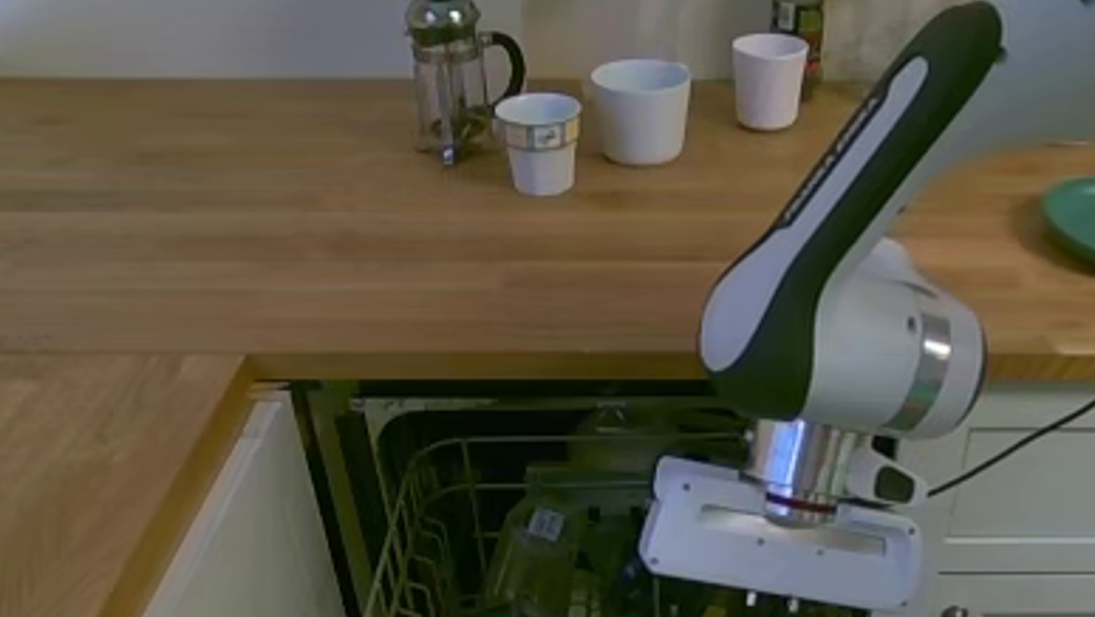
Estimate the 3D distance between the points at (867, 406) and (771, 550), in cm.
16.2
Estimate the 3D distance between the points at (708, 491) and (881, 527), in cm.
12.8
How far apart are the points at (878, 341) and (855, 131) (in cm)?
11.8
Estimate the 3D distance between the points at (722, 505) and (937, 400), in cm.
17.5
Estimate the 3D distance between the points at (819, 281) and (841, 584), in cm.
26.6
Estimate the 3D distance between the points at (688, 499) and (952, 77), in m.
0.329
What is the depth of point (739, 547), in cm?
77.8
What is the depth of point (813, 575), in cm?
79.0
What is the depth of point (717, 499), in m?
0.771
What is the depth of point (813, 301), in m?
0.612
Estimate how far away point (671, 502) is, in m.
0.766
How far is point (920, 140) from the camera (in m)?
0.561
